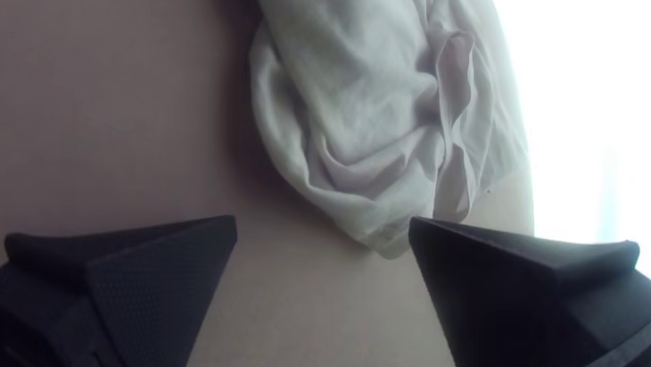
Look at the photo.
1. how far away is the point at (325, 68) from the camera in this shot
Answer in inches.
5.1 in
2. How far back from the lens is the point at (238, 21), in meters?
0.131 m
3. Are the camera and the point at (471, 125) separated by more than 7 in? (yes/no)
Yes
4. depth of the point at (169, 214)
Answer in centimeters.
11.7 cm
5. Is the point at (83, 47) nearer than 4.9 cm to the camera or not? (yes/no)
No
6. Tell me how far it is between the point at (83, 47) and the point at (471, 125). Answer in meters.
0.269 m
